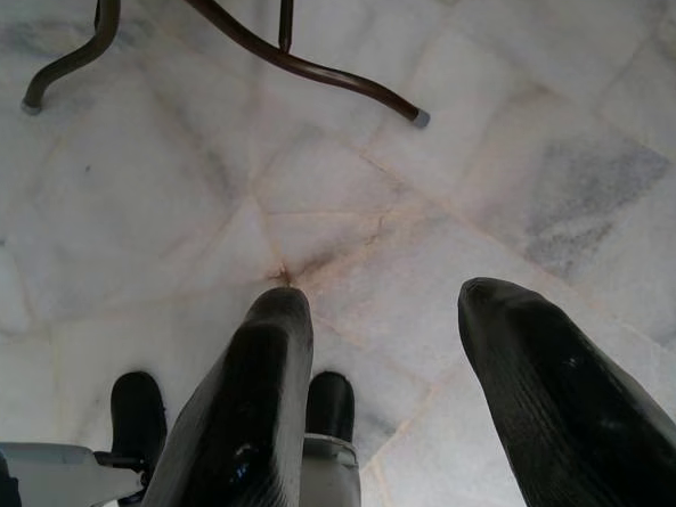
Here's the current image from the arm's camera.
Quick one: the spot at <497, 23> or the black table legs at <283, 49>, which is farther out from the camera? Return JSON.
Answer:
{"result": "spot at <497, 23>"}
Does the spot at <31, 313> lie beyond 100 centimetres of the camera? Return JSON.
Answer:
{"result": false}
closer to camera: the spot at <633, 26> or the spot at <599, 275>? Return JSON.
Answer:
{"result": "spot at <599, 275>"}
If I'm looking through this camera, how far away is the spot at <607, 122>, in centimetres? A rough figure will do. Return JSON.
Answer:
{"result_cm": 70}
